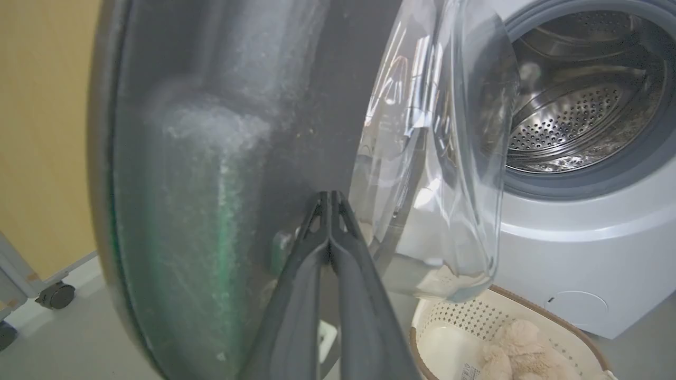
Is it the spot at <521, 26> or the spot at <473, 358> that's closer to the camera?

spot at <521, 26>

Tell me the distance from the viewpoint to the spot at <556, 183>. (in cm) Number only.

46.4

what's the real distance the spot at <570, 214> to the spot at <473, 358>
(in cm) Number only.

34.8

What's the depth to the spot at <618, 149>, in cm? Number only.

42.3

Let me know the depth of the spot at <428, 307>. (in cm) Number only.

49.0

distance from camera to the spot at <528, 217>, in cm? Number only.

49.9

